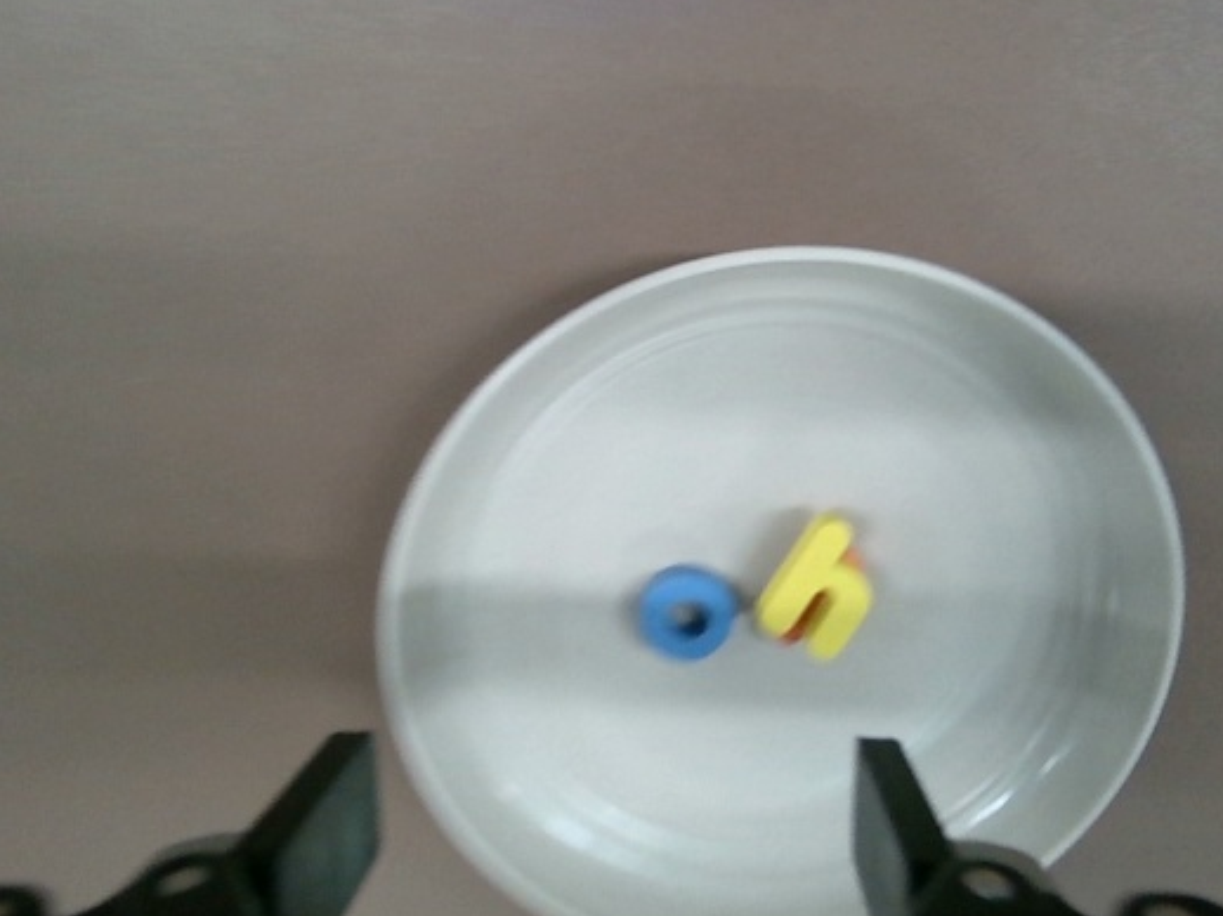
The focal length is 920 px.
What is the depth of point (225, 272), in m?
0.225
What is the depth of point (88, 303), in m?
0.226
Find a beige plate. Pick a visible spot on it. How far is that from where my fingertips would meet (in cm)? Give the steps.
Where the fingertips would meet: at (623, 768), depth ≈ 16.4 cm
Beige plate: at (959, 433), depth ≈ 23.4 cm
Forward = object depth − fingertip depth = 23.4 − 16.4 = 7.0 cm
Right of the fingertips ≈ 8.1 cm
Down from the fingertips ≈ -6.0 cm
Straight-line distance = √(forward² + right² + down²) = √(7.0² + 8.1² + (-6.0)²) = 12.3 cm
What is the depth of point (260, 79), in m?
0.213
